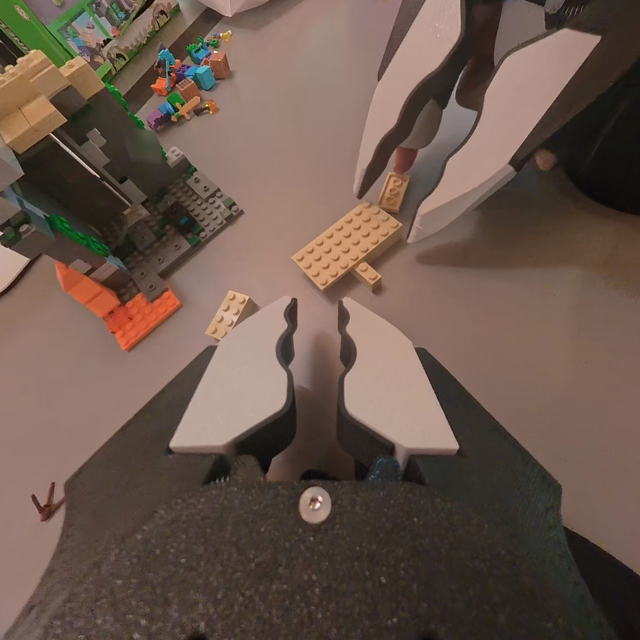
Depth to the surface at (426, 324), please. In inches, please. 6.0 in
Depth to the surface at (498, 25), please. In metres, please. 0.129 m
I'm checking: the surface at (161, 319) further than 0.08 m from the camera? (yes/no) yes
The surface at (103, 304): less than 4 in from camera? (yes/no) no
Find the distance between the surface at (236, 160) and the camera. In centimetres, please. 23.9 cm
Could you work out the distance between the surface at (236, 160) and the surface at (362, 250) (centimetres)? 16.1 cm
